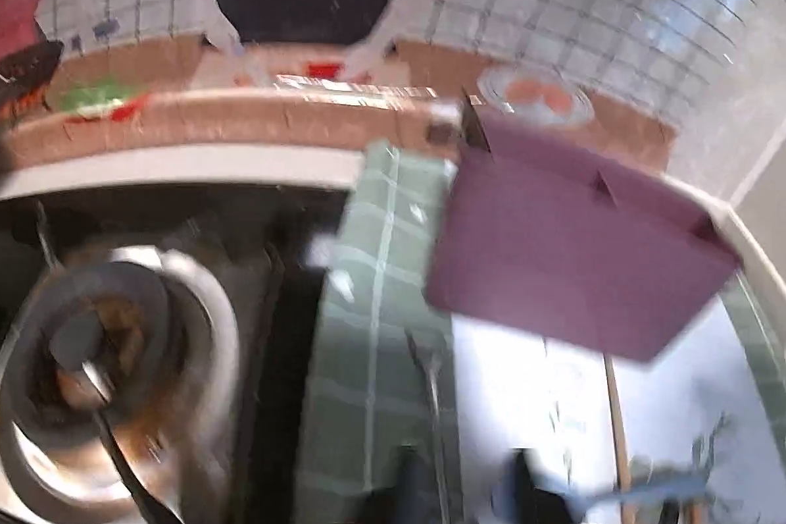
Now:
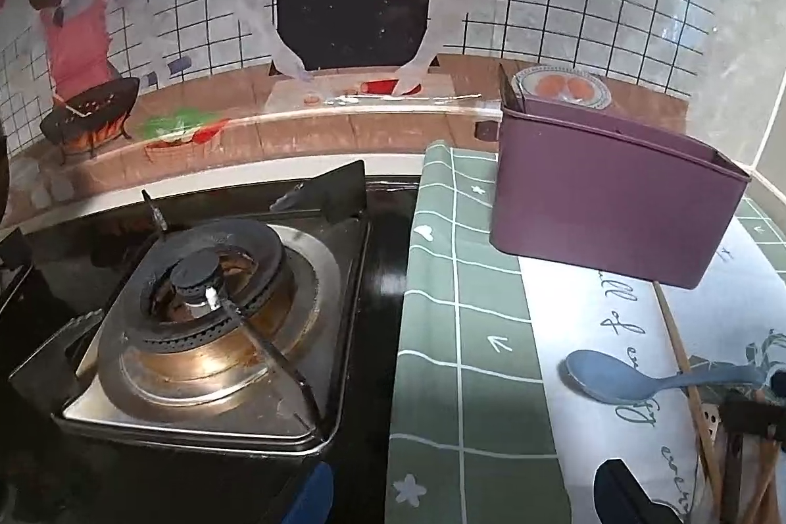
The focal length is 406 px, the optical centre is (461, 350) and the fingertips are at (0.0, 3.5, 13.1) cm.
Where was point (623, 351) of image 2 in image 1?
[558, 455]
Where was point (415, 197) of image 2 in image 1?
[342, 220]
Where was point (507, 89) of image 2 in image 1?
[470, 110]
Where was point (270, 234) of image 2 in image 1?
[159, 289]
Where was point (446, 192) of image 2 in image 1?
[380, 218]
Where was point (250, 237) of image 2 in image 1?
[139, 292]
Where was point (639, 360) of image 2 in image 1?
[574, 467]
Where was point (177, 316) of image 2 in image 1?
[65, 388]
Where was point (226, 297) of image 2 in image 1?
[107, 378]
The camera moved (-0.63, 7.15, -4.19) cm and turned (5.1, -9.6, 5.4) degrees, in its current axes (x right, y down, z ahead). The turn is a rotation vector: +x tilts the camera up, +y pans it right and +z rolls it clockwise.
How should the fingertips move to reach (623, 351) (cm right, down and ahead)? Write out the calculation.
In image 1: (558, 455)
Lens distortion: small
Corrected for the turn = (558, 455) rotated by (-5.1, 9.6, -5.4) degrees = (650, 488)
Shift in y = 488 - 351 = 137 px
Pixels from centre = 488 - 350 = 138 px
Depth = (focal length × move down - pixels from centre × move ahead) / shift = (406 × 7.15 - 138 × (-4.19)) / 137 = (2902.9 - (-578.22)) / 137 = 3481.12 / 137 = 25.4 cm
Right of the camera ≈ 10.8 cm
Down from the camera ≈ 0.1 cm
Offset = (right, down, depth) - fingertips = (10.8, 0.1, 25.4) - (0.0, 3.5, 13.1) = (10.8, -3.4, 12.3) cm
Between the fingers? no
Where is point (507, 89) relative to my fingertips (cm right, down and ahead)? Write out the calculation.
In image 1: (470, 110)
Lens distortion: too large to triangulate
Estimated depth ≈ 21.1 cm
Right of the camera ≈ 2.8 cm
Down from the camera ≈ -16.1 cm
Offset = (right, down, depth) - fingertips = (2.8, -16.1, 21.1) - (0.0, 3.5, 13.1) = (2.8, -19.6, 8.0) cm
Between the fingers? no
